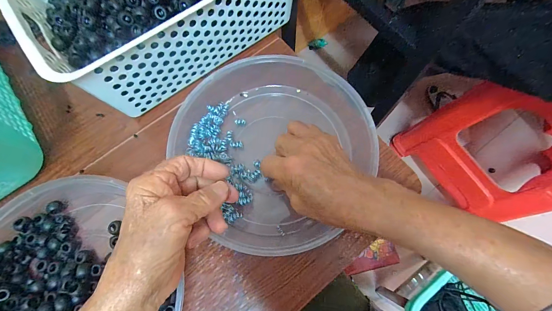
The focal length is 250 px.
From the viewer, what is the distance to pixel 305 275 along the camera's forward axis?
0.277 metres

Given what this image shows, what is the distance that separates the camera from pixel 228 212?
289mm

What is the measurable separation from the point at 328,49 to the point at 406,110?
41.3 cm

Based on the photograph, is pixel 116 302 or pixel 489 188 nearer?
pixel 116 302

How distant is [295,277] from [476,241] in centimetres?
17.0

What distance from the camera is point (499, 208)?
630 mm

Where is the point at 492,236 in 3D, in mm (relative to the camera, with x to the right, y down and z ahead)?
(173, 65, 202)

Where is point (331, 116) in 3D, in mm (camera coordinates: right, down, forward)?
(72, -51, 329)

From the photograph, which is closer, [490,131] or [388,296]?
[388,296]

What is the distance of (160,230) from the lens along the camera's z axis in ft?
0.566

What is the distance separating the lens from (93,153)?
1.074 feet

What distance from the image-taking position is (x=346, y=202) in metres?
0.205

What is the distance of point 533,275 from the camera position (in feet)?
0.610

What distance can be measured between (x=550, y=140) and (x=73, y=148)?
135.1 centimetres

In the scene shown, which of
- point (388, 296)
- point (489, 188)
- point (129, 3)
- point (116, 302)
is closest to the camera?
point (116, 302)

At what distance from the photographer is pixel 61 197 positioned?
0.299 meters

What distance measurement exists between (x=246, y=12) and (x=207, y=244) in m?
0.276

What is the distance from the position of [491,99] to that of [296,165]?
58.0 centimetres

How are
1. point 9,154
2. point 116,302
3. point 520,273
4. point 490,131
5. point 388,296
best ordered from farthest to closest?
point 490,131 > point 388,296 > point 9,154 > point 520,273 > point 116,302

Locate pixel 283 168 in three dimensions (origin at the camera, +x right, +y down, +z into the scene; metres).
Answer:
(0.006, 0.011, 0.215)

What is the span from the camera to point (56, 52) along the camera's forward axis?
28.7 cm

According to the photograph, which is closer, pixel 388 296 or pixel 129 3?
pixel 129 3

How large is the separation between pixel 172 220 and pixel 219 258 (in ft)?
0.412
